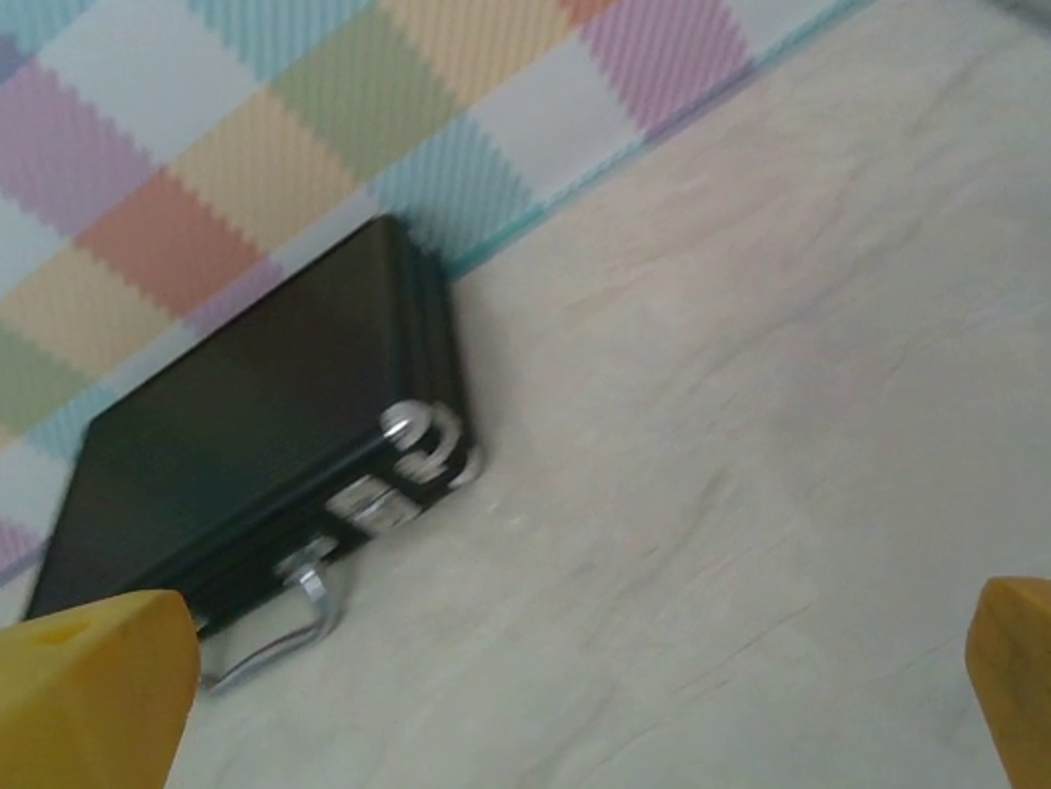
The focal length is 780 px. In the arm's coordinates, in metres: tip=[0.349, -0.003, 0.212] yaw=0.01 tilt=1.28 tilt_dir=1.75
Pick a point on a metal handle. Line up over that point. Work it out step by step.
Metal handle: at (307, 576)
Going straight down, the gripper lands: below the image
Offset right in the image ≈ -0.259 m
Offset up in the image ≈ 0.154 m
Image right, in the arm's axes = (cos(yaw), sin(yaw)) = (cos(0.01), sin(0.01)) = (1.000, 0.010)
Image up, in the arm's axes = (-sin(yaw), cos(yaw)) = (-0.010, 1.000)
Move = offset right * image right + offset up * image up = -0.259 * (1.000, 0.010) + 0.154 * (-0.010, 1.000) = (-0.261, 0.151) m
New position = tip + move = (0.349, -0.003) + (-0.261, 0.151) = (0.088, 0.148) m
Length of the move = sqrt((-0.261)^2 + 0.151^2) = 0.302 m
Lined up before the move (within 0.02 m)? 0.302 >= 0.02, so no
